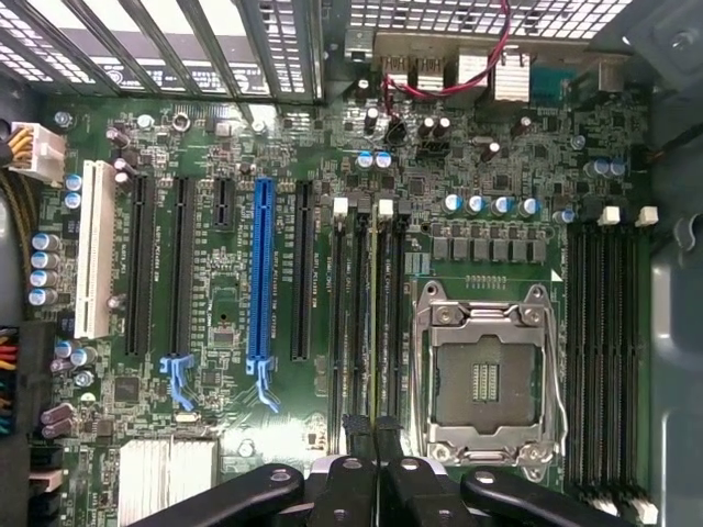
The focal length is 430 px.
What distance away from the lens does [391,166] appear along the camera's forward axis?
8.94 inches

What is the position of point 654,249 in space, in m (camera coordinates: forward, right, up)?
(0.230, 0.163, 0.010)

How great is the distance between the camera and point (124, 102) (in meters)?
0.223

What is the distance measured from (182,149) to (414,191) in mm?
122

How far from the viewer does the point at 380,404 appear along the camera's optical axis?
0.724 ft

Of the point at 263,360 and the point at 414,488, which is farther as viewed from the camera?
the point at 263,360

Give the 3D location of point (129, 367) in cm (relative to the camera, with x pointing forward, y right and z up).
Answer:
(21.8, -11.2, -5.0)

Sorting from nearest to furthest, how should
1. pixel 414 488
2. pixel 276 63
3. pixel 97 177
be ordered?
1. pixel 414 488
2. pixel 276 63
3. pixel 97 177

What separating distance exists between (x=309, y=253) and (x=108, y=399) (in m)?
0.126

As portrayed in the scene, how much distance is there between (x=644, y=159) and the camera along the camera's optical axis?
230mm

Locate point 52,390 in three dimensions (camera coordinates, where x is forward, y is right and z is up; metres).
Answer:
(0.214, -0.149, -0.061)

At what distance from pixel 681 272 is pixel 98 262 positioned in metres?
0.289

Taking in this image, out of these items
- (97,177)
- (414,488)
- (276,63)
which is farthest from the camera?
(97,177)

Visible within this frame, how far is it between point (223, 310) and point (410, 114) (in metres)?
0.141

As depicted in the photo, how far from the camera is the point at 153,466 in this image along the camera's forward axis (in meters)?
0.209

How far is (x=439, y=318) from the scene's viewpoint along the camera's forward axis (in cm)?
21.9

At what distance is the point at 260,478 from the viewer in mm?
89

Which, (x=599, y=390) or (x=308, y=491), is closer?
(x=308, y=491)

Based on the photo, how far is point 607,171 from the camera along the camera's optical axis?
228mm

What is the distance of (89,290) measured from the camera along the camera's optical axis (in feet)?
0.671

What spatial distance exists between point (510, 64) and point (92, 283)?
0.734 feet

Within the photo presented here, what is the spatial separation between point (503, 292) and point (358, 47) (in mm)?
142
